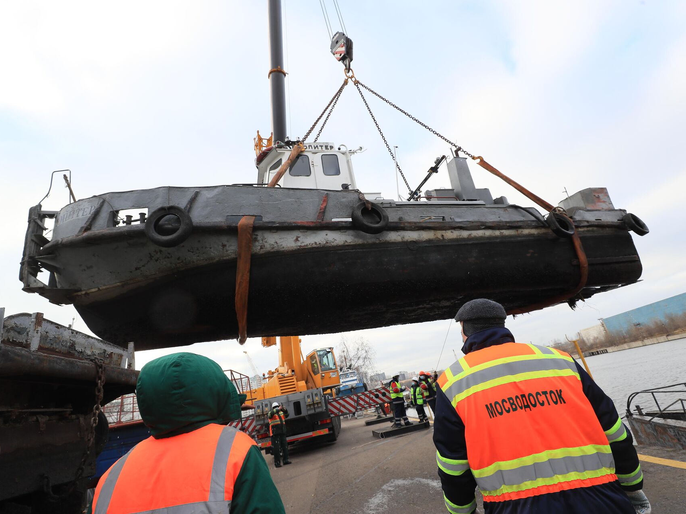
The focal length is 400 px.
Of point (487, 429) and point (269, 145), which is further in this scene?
point (269, 145)

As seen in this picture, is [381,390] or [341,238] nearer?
[341,238]

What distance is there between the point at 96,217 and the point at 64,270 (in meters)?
0.57

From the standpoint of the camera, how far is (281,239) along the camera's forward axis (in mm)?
3670

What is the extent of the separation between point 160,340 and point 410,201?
299 centimetres

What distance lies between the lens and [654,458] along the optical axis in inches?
168

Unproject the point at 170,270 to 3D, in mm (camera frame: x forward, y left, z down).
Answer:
(3493, 1515, 122)

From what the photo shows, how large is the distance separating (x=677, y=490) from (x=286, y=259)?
3.72 metres

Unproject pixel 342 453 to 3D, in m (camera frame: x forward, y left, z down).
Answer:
(7.89, 0.01, 3.90)

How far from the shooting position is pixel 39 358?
73.8 inches

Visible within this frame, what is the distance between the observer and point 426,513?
3579 millimetres

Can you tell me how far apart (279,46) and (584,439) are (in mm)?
8215

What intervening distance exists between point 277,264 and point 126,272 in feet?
4.31

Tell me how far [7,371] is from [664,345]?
69.4 meters

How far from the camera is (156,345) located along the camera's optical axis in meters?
4.05

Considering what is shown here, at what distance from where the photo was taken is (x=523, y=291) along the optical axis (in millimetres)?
4504

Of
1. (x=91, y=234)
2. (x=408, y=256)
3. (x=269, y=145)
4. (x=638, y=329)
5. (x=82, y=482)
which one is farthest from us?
(x=638, y=329)

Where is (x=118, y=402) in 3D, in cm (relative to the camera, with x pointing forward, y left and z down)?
(670, 380, 247)

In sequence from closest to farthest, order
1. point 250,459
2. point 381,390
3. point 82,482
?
1. point 250,459
2. point 82,482
3. point 381,390

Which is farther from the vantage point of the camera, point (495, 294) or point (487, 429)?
point (495, 294)

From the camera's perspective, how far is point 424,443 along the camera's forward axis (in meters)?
6.95

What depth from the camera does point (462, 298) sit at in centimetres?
434

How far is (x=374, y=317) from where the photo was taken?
452 centimetres
